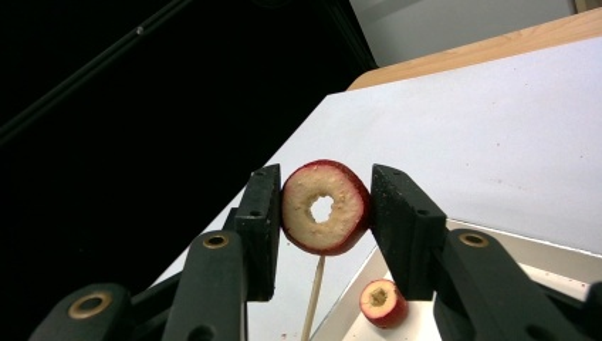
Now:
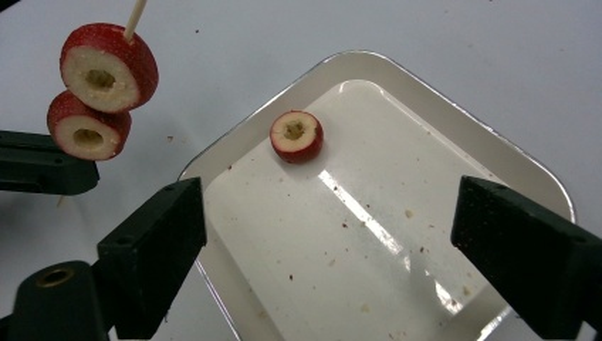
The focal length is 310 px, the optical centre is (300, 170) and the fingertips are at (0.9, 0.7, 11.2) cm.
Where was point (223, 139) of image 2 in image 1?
[325, 322]
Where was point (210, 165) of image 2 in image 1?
out of view
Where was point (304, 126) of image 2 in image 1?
[386, 291]
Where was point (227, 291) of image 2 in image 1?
out of view
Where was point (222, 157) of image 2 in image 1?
[328, 340]
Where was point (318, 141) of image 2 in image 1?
[402, 302]
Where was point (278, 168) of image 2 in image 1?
[378, 337]
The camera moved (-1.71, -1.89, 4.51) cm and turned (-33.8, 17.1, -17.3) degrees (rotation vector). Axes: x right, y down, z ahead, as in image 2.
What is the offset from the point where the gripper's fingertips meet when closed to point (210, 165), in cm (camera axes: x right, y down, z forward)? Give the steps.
In image 1: out of view, so can't triangulate
Depth by eye ≈ 18.2 cm
Right of the camera = (x − centre x) × depth / focal length = (210 − 300) × 18.2 / 310 = -5.3 cm
Down from the camera = (y − centre y) × depth / focal length = (165 − 170) × 18.2 / 310 = -0.3 cm
From the fingertips = (right, down, depth) − fingertips = (-5.3, -0.3, 18.2) − (0.9, 0.7, 11.2) = (-6.2, -1.0, 7.0) cm
If I closed now, would that point be between the fingertips? no
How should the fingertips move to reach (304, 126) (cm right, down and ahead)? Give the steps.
In image 1: (386, 291)
Lens distortion: small
Without the rotation = (386, 291) rotated by (33.8, -17.1, 17.3) degrees = (279, 107)
Disparity in x = 279 − 304 = -25 px
Pixels from centre = 279 − 300 = -21 px
Depth = (focal length × move right − pixels from centre × move ahead) / disparity = (310 × (-1.71) − (-21) × 4.51) / (-25) = (-530.1 − (-94.71)) / (-25) = -435.39 / (-25) = 17.4 cm
Right of the camera = (x − centre x) × depth / focal length = (304 − 300) × 17.4 / 310 = 0.2 cm
Down from the camera = (y − centre y) × depth / focal length = (126 − 170) × 17.4 / 310 = -2.5 cm
From the fingertips = (right, down, depth) − fingertips = (0.2, -2.5, 17.4) − (0.9, 0.7, 11.2) = (-0.7, -3.2, 6.2) cm
If I closed now, would that point be between the fingertips? no
